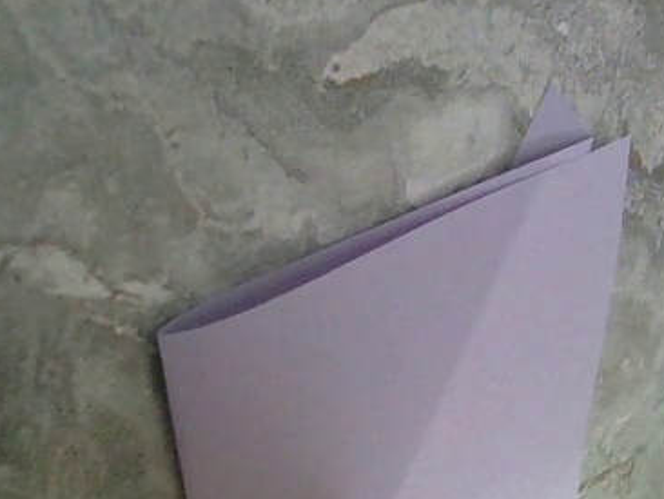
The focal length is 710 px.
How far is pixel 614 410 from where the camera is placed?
0.165m

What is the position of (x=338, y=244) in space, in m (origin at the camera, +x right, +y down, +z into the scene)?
(0.001, 0.000, 0.081)

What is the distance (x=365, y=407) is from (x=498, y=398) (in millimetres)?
36

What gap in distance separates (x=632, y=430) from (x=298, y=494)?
5.00 inches

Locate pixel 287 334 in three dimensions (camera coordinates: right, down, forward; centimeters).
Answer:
(-0.5, 0.9, 7.7)

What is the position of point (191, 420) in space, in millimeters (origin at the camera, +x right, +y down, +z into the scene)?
(-14, 17, 69)

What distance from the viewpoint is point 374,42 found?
80 mm

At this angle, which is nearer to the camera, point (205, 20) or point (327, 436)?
point (205, 20)

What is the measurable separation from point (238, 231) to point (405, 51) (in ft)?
0.100

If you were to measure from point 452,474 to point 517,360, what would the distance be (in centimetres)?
2.3

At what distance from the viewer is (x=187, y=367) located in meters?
0.067

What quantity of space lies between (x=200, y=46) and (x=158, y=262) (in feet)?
0.063

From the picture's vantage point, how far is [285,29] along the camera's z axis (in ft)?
0.230

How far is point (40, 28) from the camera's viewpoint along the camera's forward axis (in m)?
0.053

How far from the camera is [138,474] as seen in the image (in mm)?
66

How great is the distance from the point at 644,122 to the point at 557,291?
4.2 cm

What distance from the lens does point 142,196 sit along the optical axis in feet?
0.202

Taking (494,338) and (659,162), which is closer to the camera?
(494,338)

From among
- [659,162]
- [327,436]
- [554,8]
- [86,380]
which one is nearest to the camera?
[86,380]

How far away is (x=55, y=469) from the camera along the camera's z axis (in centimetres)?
5.9

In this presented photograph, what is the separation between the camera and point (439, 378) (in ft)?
0.332

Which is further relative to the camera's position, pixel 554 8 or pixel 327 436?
pixel 554 8

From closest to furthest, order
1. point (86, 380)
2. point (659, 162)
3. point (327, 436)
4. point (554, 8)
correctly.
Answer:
point (86, 380) < point (327, 436) < point (554, 8) < point (659, 162)
